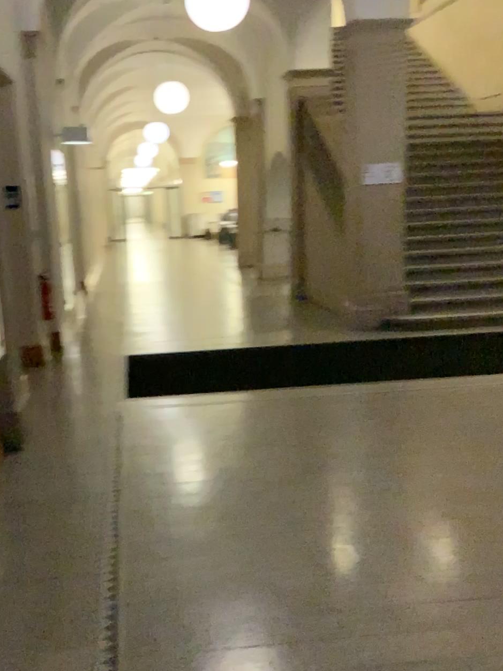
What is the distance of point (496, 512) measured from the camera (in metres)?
4.13

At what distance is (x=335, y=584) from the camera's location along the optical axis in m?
3.40

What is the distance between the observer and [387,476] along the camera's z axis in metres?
4.70

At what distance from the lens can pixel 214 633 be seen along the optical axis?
9.92 ft

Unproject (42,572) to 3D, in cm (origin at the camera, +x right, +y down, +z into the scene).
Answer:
(-89, 101, 356)

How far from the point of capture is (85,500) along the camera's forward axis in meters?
4.40

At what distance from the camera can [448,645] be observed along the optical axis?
292 cm

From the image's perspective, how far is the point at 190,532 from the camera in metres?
3.96

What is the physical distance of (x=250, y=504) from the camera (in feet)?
14.1

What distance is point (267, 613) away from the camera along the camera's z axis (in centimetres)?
317
